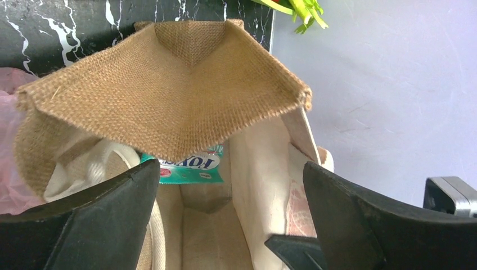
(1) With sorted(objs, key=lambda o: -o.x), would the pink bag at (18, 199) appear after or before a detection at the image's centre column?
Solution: After
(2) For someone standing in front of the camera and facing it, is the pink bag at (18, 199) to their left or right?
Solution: Right
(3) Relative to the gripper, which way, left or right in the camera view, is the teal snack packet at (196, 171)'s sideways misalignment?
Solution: Left
